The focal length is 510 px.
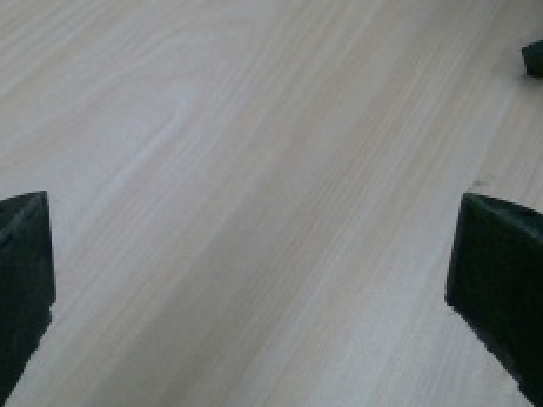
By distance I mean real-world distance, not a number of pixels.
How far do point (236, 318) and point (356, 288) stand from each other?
0.049 m

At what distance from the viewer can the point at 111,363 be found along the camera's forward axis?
0.545 feet

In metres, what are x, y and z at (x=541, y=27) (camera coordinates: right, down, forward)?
(0.150, -0.100, 0.304)

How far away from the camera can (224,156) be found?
0.212 metres

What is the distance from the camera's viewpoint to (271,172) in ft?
0.703

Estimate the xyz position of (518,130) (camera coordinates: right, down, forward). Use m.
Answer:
(0.118, -0.036, 0.262)

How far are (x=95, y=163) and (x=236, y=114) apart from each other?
2.57 inches

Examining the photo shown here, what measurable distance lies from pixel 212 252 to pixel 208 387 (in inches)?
1.88

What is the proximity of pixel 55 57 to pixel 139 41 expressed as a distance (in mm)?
39

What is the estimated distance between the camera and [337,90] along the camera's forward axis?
0.800 feet

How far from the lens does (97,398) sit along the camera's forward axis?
161 millimetres

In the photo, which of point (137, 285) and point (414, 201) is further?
point (414, 201)

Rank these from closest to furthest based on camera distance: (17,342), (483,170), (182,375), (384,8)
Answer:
(17,342) < (182,375) < (483,170) < (384,8)

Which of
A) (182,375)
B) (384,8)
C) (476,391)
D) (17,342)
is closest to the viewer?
(17,342)

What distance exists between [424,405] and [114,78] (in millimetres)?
177

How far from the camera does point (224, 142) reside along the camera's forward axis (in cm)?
21.5

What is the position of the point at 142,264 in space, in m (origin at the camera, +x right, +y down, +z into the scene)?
(-0.048, 0.022, 0.183)

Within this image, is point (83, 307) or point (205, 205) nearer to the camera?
point (83, 307)

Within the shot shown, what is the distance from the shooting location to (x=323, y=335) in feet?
0.625

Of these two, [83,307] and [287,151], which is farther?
[287,151]

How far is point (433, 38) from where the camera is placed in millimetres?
277

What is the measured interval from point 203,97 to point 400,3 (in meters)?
0.133

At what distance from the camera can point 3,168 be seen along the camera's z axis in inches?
7.23
